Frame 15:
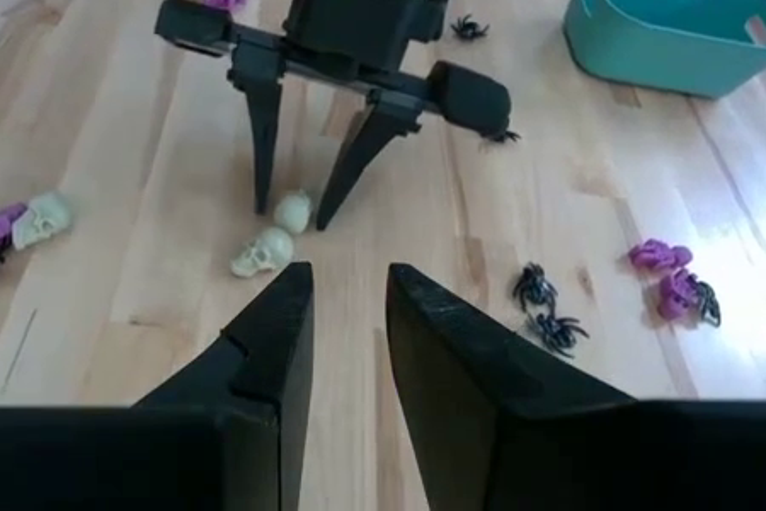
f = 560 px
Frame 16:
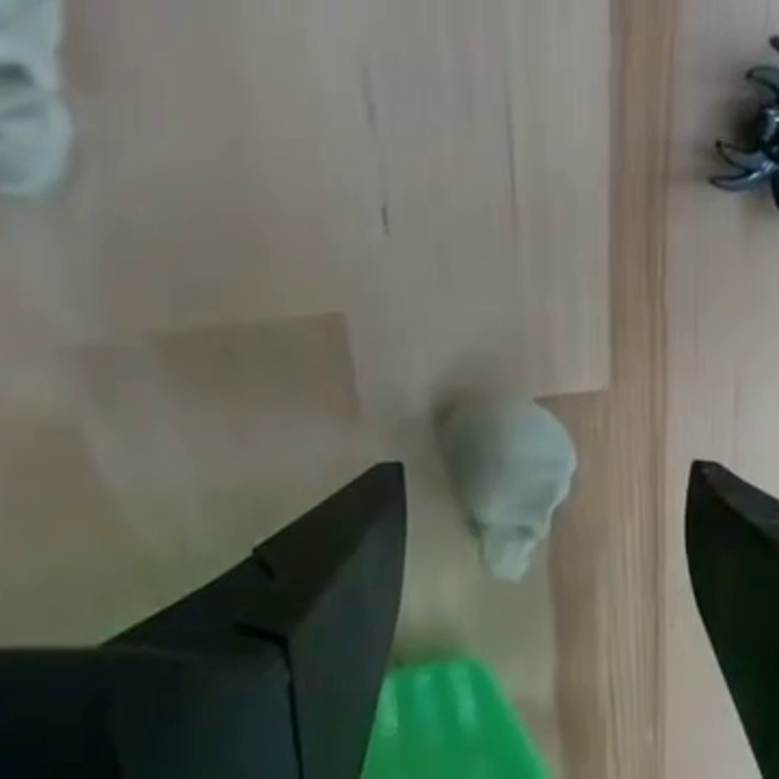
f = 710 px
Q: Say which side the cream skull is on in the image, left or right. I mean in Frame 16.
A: right
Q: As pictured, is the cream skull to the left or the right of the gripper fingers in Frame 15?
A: left
